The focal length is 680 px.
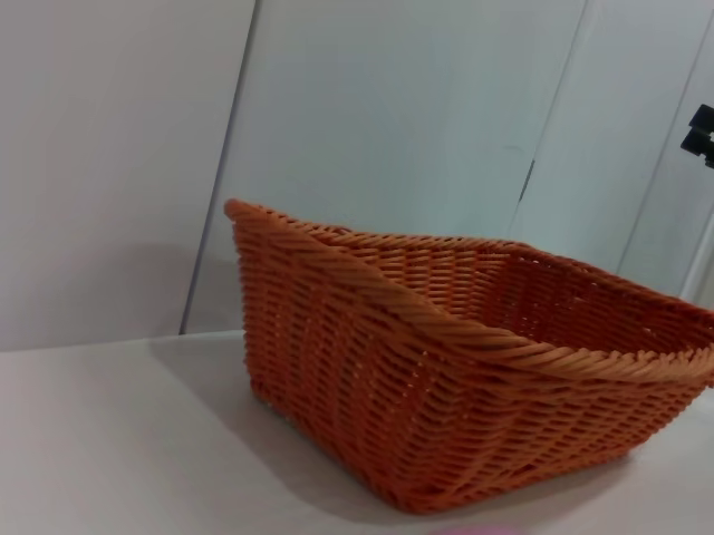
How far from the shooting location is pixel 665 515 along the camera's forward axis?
396 mm

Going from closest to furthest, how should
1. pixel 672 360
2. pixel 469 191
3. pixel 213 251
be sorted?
pixel 672 360 < pixel 213 251 < pixel 469 191

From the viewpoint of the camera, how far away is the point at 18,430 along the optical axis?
0.949 feet

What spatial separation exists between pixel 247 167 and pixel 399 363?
0.190 metres

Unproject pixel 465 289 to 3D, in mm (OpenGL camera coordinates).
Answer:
(85, -14, -500)

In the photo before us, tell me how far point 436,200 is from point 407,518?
326 mm

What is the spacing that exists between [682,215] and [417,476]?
0.991 m

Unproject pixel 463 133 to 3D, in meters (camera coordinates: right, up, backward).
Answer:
(0.096, 0.116, -0.576)

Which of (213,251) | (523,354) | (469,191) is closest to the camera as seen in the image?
(523,354)

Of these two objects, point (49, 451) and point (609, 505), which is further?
point (609, 505)

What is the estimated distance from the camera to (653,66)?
817 mm

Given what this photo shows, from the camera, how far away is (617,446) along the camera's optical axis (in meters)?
0.412

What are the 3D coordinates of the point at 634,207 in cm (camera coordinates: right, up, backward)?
(39.3, 8.7, -94.7)

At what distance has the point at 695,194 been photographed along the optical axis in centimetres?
114.0

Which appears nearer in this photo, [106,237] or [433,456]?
[433,456]

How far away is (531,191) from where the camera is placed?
2.329 feet

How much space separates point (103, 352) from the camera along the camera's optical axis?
1.243 ft

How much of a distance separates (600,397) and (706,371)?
0.224ft

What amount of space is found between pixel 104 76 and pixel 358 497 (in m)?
0.231

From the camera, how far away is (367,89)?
18.38 inches

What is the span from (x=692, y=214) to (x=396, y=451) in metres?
1.048

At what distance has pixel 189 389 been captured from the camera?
0.367m
